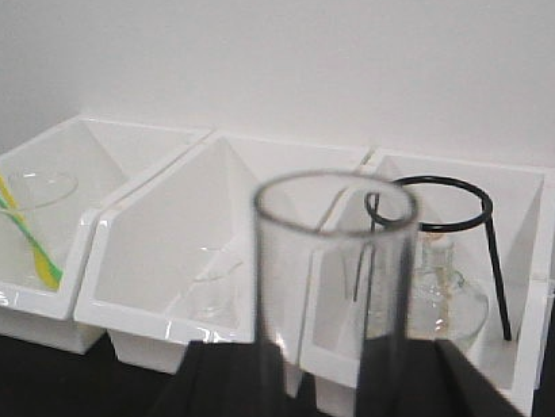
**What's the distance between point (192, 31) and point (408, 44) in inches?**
7.9 inches

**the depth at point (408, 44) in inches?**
21.7 inches

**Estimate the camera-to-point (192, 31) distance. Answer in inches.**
24.6 inches

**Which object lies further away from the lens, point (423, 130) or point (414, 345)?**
Point (423, 130)

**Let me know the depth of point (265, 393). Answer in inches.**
3.9 inches

